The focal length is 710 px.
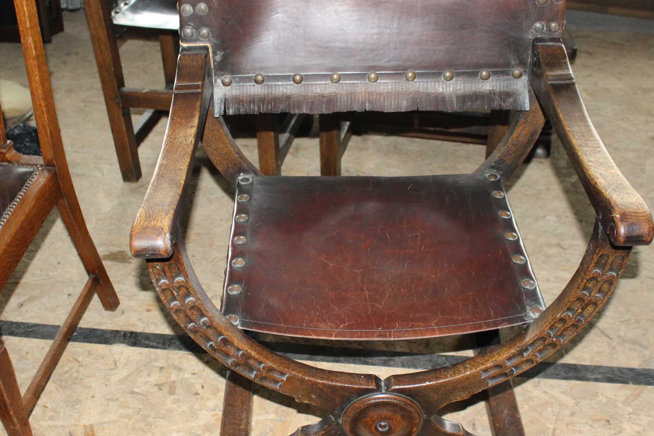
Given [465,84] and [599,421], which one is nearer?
[465,84]

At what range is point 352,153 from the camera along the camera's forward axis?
8.83ft

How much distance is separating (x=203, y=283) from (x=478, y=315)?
1.05m

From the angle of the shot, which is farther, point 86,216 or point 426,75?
point 86,216

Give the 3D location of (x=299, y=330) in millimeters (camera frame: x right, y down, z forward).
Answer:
(-48, 197, 1244)

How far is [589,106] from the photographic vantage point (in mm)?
2923

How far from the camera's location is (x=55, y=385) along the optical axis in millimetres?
1803

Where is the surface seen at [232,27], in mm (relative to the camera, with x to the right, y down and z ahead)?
(-186, -374, 1393)

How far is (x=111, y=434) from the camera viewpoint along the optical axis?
1691mm

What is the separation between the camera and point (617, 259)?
1127 mm

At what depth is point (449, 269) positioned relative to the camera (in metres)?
1.35

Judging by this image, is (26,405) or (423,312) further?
(26,405)

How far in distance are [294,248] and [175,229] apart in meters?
0.35

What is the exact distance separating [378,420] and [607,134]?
1884mm

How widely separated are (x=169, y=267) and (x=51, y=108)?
700mm

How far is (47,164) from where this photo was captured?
166 centimetres

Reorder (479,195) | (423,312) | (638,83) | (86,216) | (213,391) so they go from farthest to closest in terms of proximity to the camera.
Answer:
(638,83) > (86,216) > (213,391) > (479,195) > (423,312)

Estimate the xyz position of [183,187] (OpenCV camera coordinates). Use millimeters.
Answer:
(-233, -50, 1148)

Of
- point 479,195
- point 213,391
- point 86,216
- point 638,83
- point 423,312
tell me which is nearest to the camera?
point 423,312

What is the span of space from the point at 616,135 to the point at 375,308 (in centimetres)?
185

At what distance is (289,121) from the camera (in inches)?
104

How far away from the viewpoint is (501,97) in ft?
4.72

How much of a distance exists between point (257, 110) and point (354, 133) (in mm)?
1371
